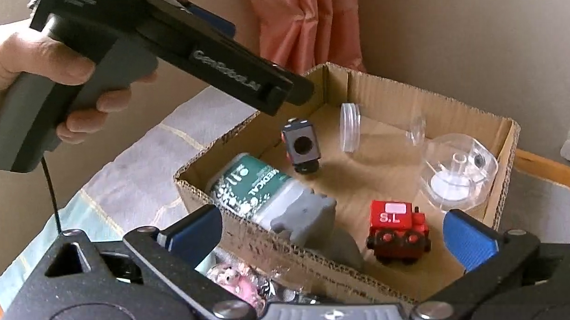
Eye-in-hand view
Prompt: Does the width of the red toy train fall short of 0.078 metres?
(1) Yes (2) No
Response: (1) Yes

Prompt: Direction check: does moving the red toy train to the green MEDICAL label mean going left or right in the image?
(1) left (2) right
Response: (1) left

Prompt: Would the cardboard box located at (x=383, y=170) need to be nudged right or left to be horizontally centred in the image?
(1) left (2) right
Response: (1) left

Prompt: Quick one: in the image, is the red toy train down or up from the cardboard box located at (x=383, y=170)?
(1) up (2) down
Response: (2) down

